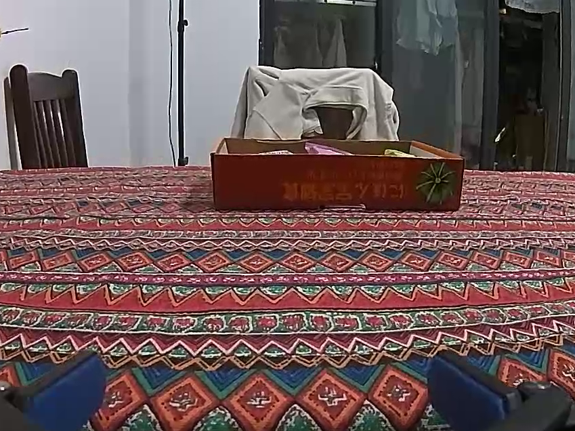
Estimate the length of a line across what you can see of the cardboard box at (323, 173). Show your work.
Actual span ≈ 31.5 cm
Edges: (212, 173), (462, 175)
Apparent span = √((462 − 212)² + (175 − 173)²) = 250 px
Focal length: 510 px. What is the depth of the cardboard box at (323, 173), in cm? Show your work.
Distance from the camera = focal length × actual span ÷ apparent span = 510 × 31.5 ÷ 250 = 64.3 cm
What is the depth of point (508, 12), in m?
2.875
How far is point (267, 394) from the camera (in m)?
0.239
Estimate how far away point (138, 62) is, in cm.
207.3
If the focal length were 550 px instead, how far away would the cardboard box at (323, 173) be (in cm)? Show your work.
Distance from the camera = focal length × actual span ÷ apparent span = 550 × 31.5 ÷ 250 = 69.3 cm
